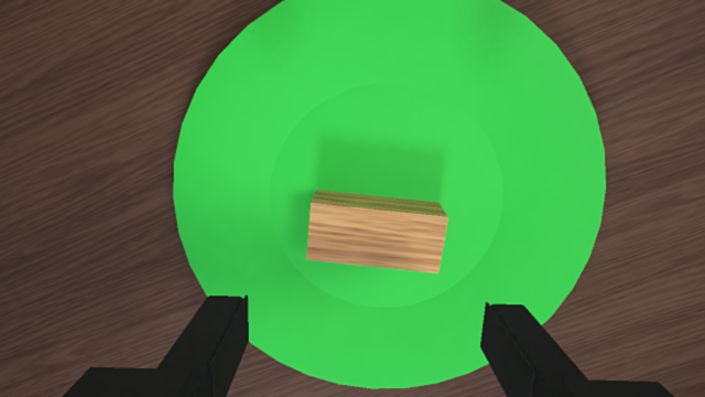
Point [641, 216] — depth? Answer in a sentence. Point [641, 216] has a depth from the camera of 0.239 metres.
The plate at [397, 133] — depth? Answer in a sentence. The plate at [397, 133] has a depth from the camera of 0.225 metres.
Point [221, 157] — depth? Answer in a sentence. Point [221, 157] has a depth from the camera of 0.222 metres.
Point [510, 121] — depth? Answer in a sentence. Point [510, 121] has a depth from the camera of 0.218 metres.
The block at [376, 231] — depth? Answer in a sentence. The block at [376, 231] has a depth from the camera of 0.213 metres.
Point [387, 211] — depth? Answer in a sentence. Point [387, 211] has a depth from the camera of 0.210 metres.
